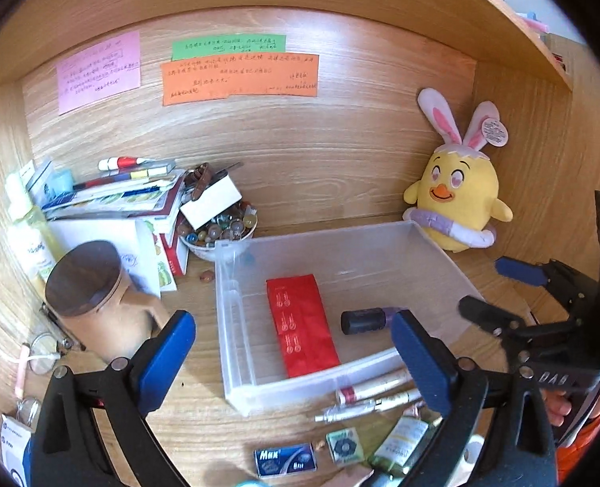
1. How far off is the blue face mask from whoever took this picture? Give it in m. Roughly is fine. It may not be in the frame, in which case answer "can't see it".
can't see it
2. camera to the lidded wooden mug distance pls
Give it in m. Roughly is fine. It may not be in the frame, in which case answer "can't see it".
about 0.14 m
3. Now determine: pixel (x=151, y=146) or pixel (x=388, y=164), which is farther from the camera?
pixel (x=388, y=164)
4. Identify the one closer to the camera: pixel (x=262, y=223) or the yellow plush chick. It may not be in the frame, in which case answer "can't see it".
the yellow plush chick
